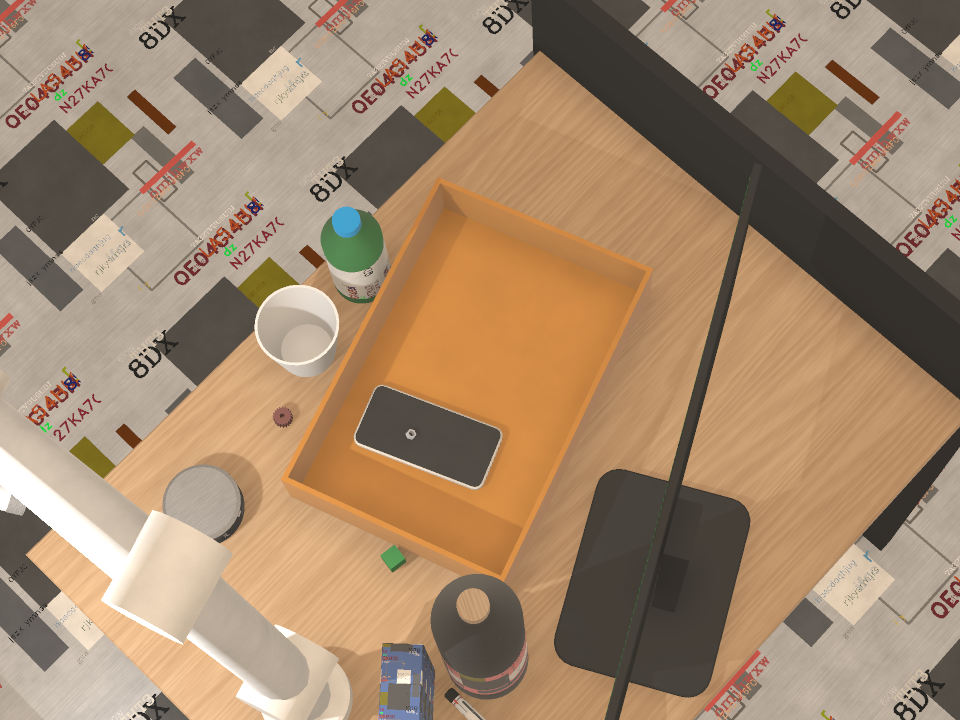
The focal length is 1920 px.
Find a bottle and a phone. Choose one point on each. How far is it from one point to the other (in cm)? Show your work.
Bottle: at (355, 254), depth: about 204.1 cm
Phone: at (435, 439), depth: about 210.0 cm
Difference across the image: about 21.6 cm
Depth difference = 210.0 - 204.1 = 5.9 cm
Distance = sqrt(difference across the image^2 + depth difference^2) = sqrt(21.6^2 + 5.9^2) = 22.4 cm
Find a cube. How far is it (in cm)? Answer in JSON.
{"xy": [393, 558], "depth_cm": 205.4}
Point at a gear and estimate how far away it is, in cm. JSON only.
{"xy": [279, 416], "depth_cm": 211.6}
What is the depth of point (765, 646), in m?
2.727
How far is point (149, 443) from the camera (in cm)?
212.5
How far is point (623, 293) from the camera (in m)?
2.151
